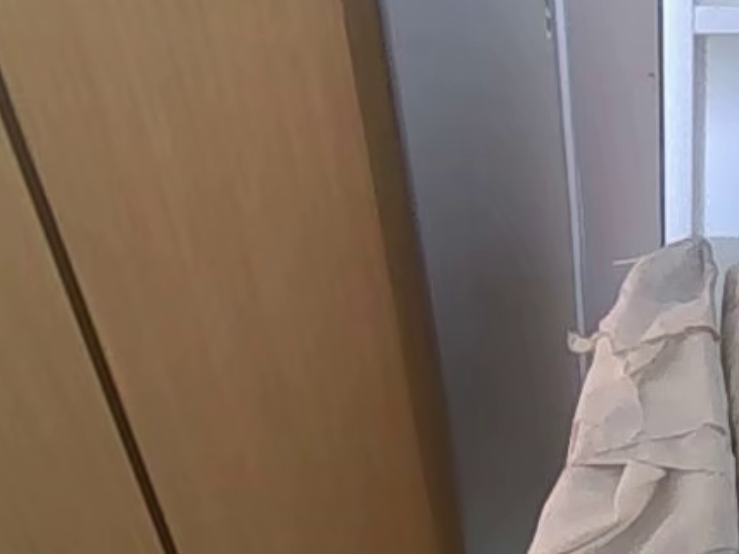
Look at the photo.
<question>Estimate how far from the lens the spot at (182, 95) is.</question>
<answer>The depth is 46.6 centimetres.</answer>
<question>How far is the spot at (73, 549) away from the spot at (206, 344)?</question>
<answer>Somewhere around 15.3 centimetres.</answer>
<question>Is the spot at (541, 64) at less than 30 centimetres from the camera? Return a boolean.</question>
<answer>False</answer>
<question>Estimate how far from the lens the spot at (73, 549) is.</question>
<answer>I'd say 59.9 centimetres.</answer>
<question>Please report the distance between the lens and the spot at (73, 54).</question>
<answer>I'd say 46.6 centimetres.</answer>
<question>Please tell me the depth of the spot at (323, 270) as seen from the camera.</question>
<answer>Around 49.1 centimetres.</answer>
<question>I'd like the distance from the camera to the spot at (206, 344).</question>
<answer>Roughly 52.2 centimetres from the viewpoint.</answer>
